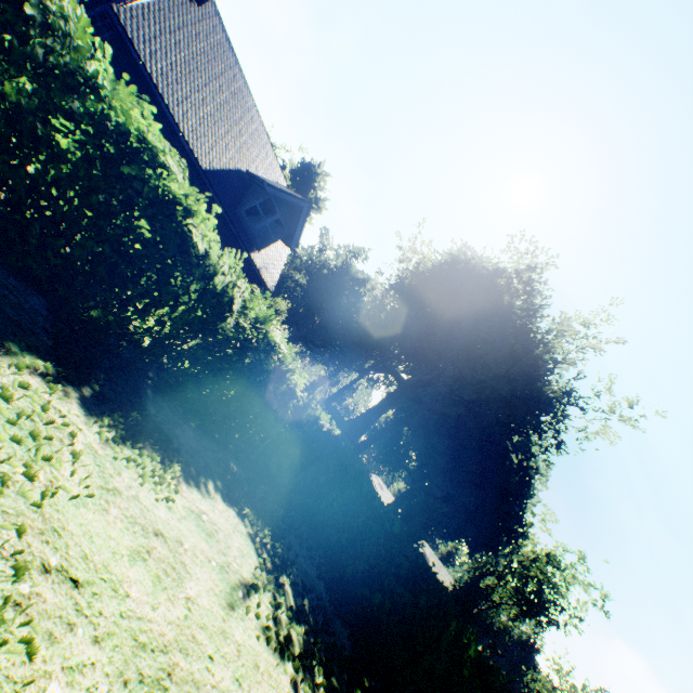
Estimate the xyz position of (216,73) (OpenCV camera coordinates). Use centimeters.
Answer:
(-534, -1118, 1417)

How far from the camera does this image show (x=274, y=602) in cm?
502

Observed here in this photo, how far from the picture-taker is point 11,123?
12.2ft

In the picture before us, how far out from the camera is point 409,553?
9.85 m

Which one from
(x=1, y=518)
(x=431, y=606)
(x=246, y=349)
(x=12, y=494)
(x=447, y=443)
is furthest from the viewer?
(x=447, y=443)

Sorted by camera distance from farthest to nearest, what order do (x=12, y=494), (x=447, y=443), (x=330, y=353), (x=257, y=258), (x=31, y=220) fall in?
(x=330, y=353)
(x=447, y=443)
(x=257, y=258)
(x=31, y=220)
(x=12, y=494)

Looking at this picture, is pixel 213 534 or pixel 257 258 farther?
pixel 257 258

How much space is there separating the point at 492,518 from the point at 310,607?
4392 centimetres

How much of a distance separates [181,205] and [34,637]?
4714 millimetres

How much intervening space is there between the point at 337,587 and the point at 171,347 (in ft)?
25.6

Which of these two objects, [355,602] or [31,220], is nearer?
[31,220]

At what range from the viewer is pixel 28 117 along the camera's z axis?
12.1 ft

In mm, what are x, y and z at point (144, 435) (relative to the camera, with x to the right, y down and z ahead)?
(-2686, 1188, 4609)

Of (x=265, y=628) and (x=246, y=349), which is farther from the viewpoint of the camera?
(x=246, y=349)

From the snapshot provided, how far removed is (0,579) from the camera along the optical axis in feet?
6.63

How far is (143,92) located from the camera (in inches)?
439

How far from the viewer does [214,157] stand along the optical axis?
1362 centimetres

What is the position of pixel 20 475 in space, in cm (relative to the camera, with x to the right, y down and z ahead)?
(-240, 95, 255)

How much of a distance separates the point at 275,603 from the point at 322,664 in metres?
1.30

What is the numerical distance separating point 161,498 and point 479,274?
111 ft

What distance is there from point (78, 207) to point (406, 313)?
42.3 metres

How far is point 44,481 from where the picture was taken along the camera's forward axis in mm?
2699

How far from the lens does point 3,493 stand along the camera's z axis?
2.32 m
